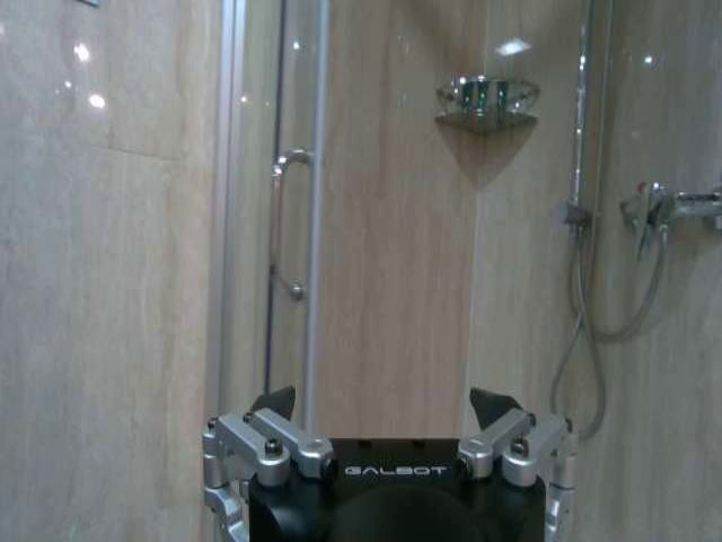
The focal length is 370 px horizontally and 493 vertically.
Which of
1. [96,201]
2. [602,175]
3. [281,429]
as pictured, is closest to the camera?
[281,429]

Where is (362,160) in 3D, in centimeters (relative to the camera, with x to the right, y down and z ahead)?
(-1.0, -24.3, 103.4)

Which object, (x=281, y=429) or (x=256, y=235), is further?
(x=256, y=235)

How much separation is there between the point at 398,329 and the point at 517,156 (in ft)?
1.78

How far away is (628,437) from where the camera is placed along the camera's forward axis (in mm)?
854

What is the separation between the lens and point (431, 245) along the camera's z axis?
1172mm

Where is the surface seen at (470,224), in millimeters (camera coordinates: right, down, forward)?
(355, -134, 1251)

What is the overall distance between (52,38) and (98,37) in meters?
0.07

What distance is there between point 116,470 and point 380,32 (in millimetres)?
1039

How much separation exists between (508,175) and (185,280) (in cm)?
95.3

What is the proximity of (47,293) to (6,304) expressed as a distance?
6.1 centimetres

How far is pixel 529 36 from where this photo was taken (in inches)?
43.77

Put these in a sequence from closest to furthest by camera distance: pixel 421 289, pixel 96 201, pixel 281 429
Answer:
pixel 281 429, pixel 96 201, pixel 421 289

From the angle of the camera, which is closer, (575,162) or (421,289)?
(575,162)

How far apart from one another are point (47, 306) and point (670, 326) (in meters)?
1.28

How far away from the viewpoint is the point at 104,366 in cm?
75.7

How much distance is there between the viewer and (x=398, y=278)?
1118 mm

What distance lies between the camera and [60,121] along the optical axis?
703mm

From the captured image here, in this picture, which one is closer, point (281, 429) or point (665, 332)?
point (281, 429)

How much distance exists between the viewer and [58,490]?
28.80 inches

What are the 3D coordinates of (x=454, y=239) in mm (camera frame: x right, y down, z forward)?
(289, -91, 1217)

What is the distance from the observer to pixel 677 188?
79.1 centimetres

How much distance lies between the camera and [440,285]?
1201 mm
